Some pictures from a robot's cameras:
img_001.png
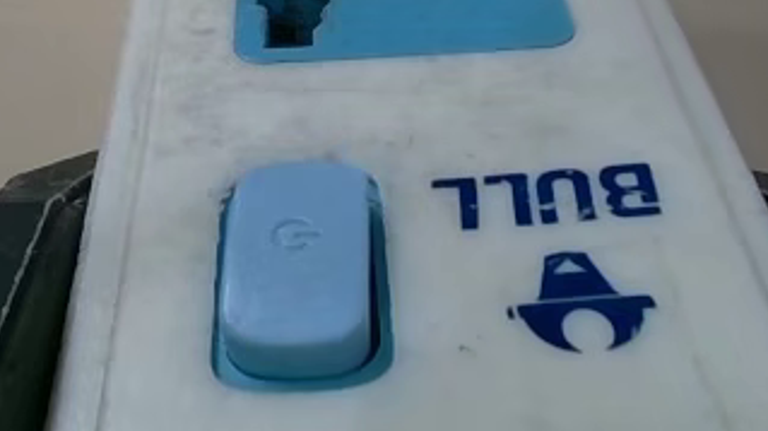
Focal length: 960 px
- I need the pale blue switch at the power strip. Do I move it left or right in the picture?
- Right.
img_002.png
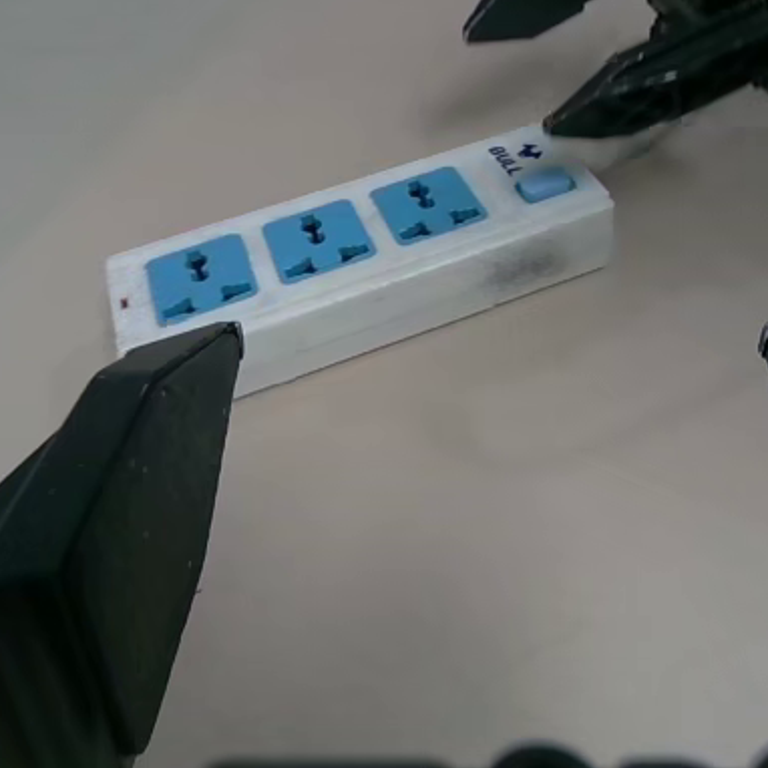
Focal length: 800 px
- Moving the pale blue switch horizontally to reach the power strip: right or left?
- Left.
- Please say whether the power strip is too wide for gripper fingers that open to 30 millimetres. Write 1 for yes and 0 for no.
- 1
